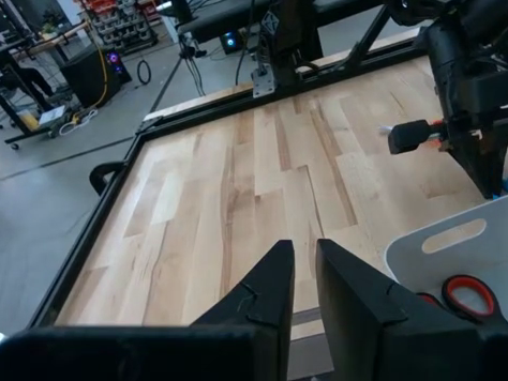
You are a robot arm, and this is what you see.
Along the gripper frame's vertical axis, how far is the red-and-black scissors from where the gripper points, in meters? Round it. 0.14 down
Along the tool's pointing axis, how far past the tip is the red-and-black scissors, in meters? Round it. 0.13
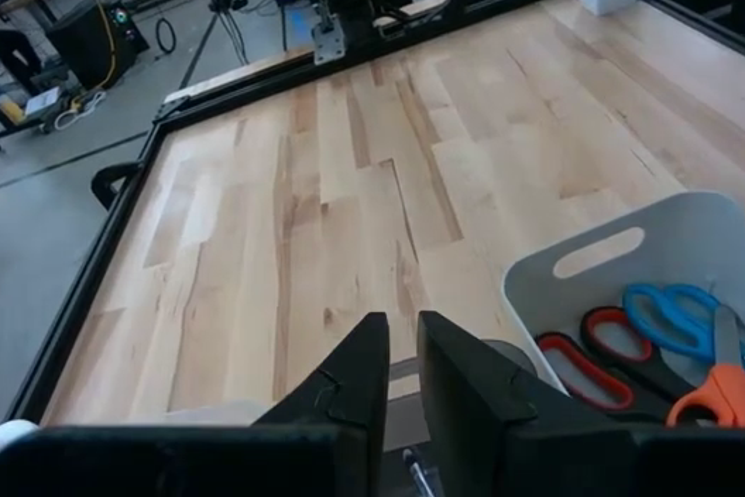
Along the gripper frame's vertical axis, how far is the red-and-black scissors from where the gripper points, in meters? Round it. 0.11 down
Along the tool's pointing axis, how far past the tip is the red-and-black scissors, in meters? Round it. 0.13
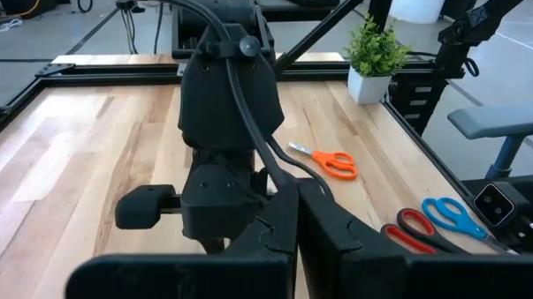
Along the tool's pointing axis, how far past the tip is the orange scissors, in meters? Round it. 0.34
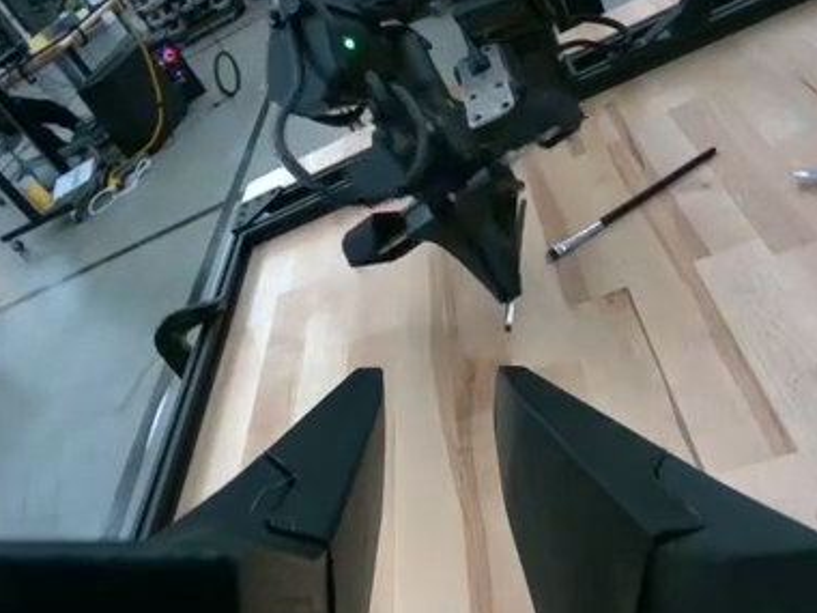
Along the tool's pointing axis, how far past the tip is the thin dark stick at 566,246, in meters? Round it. 0.41
